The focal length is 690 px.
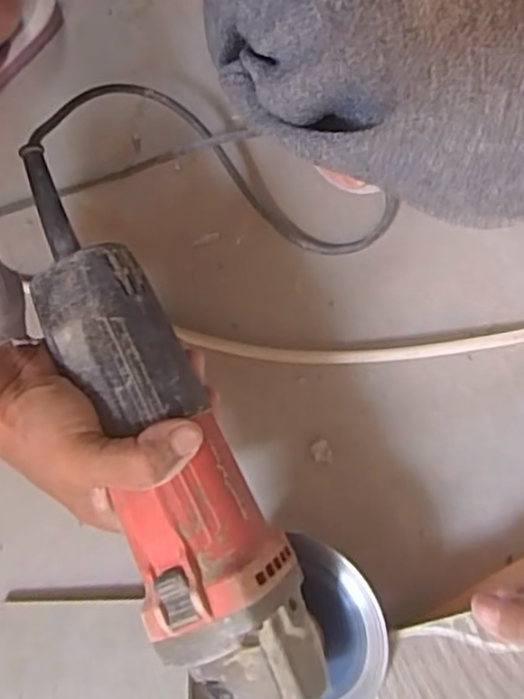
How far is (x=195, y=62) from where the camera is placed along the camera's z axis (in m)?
0.514

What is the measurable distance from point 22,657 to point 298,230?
12.48 inches

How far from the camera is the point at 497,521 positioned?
44.5 centimetres

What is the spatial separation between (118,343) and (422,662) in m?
0.227

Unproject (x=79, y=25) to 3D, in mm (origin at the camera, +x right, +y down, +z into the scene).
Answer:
(-147, -262, 533)

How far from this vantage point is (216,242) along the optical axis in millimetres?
488

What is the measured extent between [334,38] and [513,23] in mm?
40

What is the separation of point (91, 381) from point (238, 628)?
0.419ft

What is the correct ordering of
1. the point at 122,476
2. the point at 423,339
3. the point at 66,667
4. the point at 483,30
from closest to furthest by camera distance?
the point at 483,30
the point at 122,476
the point at 66,667
the point at 423,339

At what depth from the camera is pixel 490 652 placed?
37.5 cm

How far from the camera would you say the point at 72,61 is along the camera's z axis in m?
0.526

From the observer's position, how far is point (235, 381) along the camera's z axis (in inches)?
17.78

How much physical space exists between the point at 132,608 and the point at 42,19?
1.431 ft

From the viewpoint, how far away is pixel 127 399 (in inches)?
12.95

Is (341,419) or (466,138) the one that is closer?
(466,138)

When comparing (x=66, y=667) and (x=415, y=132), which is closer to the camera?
(x=415, y=132)

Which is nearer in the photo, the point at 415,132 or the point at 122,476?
the point at 415,132

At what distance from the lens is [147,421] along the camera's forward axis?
1.076 feet

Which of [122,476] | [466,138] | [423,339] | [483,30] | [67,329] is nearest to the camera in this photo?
[483,30]

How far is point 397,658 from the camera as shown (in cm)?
37.6

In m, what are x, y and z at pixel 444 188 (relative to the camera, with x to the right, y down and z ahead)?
(0.045, -0.040, 0.167)

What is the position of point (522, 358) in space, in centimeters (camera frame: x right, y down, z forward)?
(17.3, 0.4, 46.5)

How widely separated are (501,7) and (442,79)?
0.017 meters
